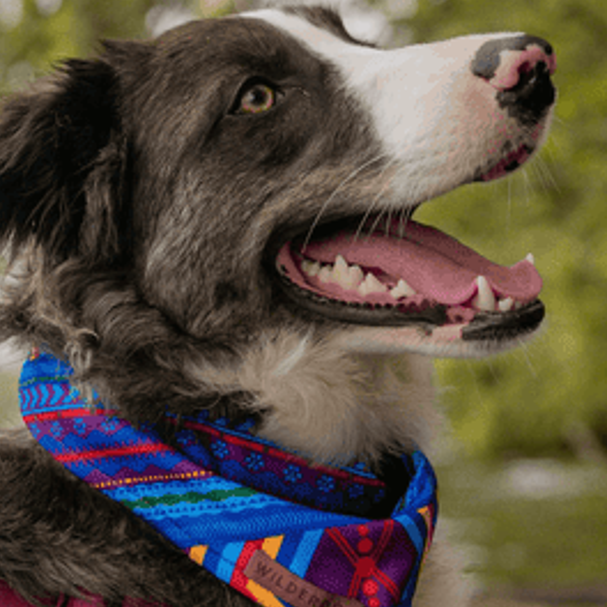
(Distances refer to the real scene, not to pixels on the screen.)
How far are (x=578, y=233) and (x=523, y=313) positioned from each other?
19.5 ft

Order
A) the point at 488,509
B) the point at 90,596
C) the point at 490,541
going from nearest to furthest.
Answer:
the point at 90,596
the point at 490,541
the point at 488,509

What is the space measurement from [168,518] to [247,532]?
104 mm

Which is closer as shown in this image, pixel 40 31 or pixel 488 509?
pixel 40 31

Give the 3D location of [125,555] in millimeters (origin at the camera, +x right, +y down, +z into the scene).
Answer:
(-233, 329, 1597)

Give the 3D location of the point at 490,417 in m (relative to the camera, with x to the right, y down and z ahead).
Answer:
(1.25, 0.76, 8.24)

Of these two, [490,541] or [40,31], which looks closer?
[40,31]

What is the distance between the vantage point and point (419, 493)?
1777 mm

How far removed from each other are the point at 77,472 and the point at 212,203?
488 mm

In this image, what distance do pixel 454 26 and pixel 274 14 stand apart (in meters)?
4.87

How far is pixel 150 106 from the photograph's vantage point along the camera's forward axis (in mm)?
1970

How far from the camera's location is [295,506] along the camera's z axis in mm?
1631

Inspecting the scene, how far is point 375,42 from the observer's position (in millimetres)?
2394

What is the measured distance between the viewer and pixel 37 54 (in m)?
5.05

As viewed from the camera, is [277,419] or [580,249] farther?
[580,249]

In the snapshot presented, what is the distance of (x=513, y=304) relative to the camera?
1.77 meters

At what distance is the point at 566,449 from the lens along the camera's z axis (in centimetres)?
1984

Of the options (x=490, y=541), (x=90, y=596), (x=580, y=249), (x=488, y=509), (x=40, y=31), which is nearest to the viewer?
(x=90, y=596)

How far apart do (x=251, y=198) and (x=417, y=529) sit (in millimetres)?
576

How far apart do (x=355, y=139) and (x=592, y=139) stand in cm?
501

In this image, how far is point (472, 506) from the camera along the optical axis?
13.6 metres

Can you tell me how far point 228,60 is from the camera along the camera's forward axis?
6.47 feet

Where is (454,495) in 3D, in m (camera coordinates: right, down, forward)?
(1.81, 2.31, 14.76)
